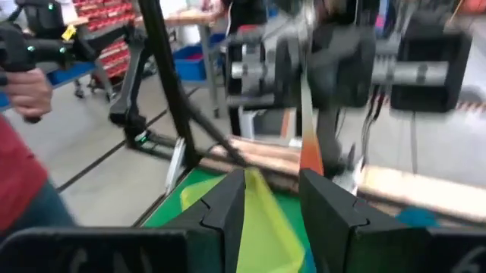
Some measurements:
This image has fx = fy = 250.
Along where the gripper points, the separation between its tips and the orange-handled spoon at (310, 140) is eight centimetres.
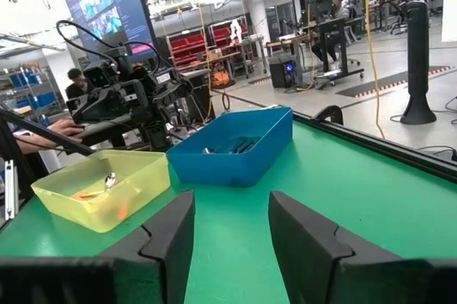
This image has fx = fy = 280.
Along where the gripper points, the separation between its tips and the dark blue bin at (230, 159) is thirty-six centimetres.
